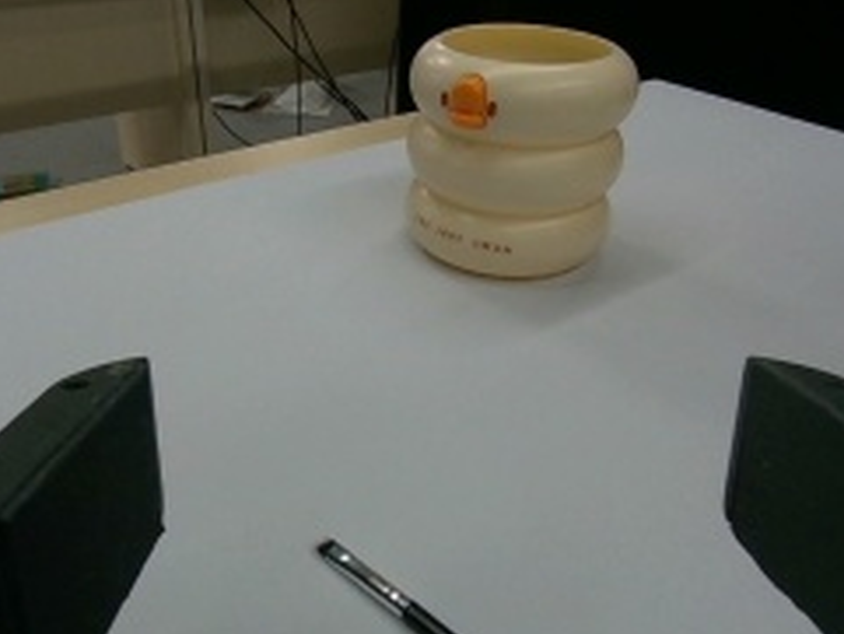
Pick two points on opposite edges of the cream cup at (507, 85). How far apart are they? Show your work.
True size ≈ 9.7 cm
Edges: (411, 85), (635, 85)
Size in the image = 635 - 411 = 224 px
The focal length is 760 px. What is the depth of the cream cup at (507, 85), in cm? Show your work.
Depth = focal length × true size / size in the image = 760 × 9.7 / 224 = 32.9 cm
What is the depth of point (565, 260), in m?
0.359
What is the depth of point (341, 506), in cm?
24.2
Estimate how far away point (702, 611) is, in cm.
21.3
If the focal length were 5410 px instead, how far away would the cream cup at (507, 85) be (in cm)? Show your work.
Depth = focal length × true size / size in the image = 5410 × 9.7 / 224 = 234.3 cm
